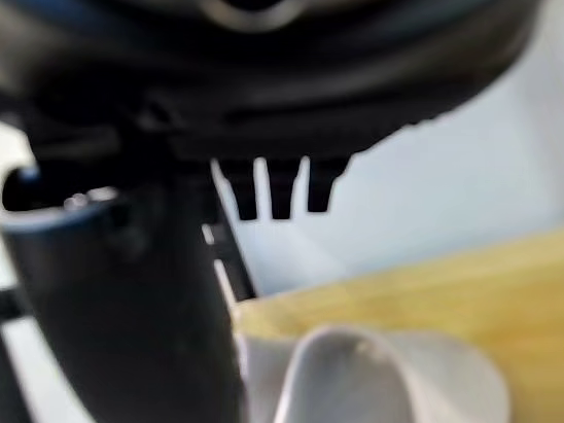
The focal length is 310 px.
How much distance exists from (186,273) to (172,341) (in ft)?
0.05

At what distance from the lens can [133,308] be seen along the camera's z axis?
0.196 feet

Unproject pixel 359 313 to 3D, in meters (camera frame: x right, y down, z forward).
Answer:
(0.068, 0.089, 0.268)

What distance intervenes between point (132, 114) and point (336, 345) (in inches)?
6.82

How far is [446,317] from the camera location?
22.9cm

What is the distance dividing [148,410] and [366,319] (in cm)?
22.3

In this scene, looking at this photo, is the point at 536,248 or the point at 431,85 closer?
the point at 431,85

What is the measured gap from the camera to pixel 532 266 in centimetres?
20.5

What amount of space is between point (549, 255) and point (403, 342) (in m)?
0.12

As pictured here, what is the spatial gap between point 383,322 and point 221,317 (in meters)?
0.21

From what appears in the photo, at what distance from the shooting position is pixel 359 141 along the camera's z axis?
0.208ft

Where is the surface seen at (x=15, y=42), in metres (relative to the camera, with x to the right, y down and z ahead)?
(-0.039, -0.025, 0.045)

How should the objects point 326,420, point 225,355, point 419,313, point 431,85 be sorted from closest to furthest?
point 431,85 < point 225,355 < point 326,420 < point 419,313

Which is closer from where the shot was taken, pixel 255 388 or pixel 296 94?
pixel 296 94

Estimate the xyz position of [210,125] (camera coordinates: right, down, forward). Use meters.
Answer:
(-0.013, -0.016, 0.057)

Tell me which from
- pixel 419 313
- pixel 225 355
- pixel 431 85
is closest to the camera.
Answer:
pixel 431 85

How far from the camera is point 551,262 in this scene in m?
0.20

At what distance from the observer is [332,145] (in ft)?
0.21

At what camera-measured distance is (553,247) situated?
0.20m

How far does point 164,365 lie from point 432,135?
244 millimetres

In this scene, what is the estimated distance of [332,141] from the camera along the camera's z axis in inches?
2.48

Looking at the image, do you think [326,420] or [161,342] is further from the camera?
[326,420]

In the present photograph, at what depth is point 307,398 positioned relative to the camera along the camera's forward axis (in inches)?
6.97
